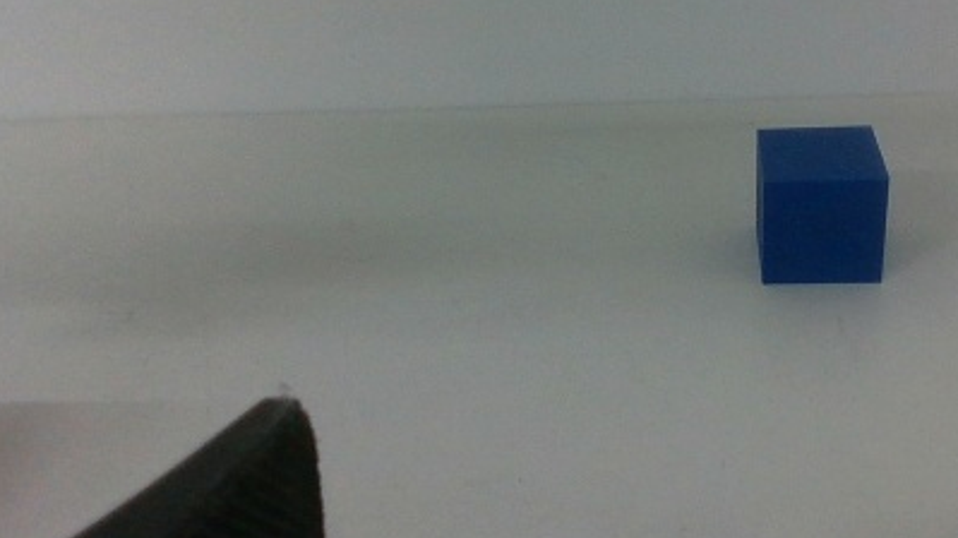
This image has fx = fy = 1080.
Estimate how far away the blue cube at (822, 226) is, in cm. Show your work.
True span ≈ 6.5 cm
Endpoints: (822, 128), (822, 282)
Span in pixels = 282 - 128 = 154 px
Distance from the camera = focal length · true span / span in pixels = 1080 · 6.5 / 154 = 45.6 cm
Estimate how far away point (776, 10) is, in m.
0.61
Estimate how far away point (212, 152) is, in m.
0.62
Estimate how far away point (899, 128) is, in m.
0.59
